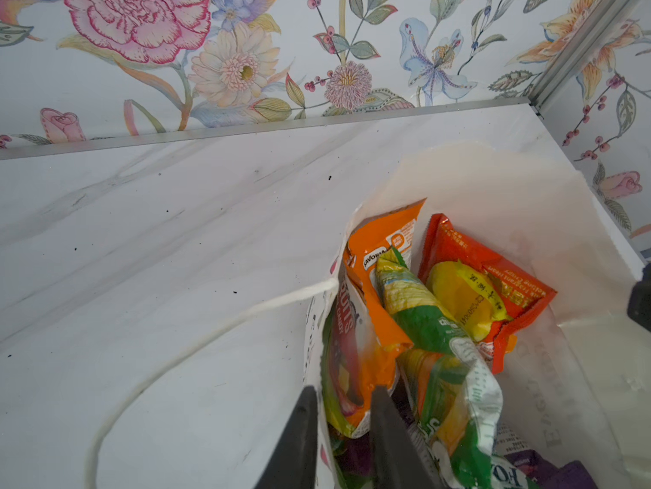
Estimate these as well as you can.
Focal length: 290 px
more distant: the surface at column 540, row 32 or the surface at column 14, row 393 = surface at column 540, row 32
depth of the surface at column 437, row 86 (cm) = 57.0
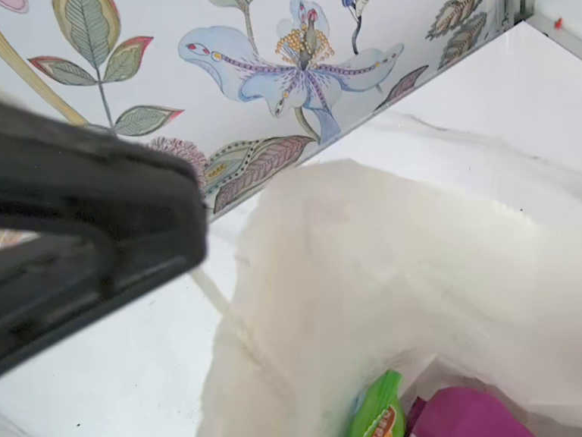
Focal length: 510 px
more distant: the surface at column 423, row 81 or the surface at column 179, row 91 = surface at column 423, row 81
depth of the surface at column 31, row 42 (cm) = 45.8
